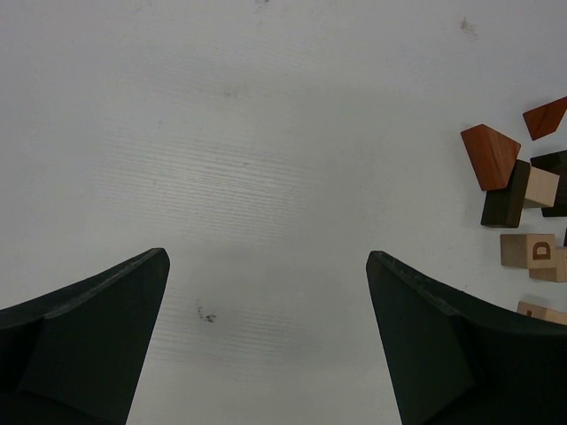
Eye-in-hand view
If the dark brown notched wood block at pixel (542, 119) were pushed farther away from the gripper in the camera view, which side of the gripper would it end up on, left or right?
right
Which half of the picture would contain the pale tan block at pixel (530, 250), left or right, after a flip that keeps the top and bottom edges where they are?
left
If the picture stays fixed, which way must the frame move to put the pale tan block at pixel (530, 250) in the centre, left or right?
right
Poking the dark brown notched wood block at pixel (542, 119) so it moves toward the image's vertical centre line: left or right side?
right
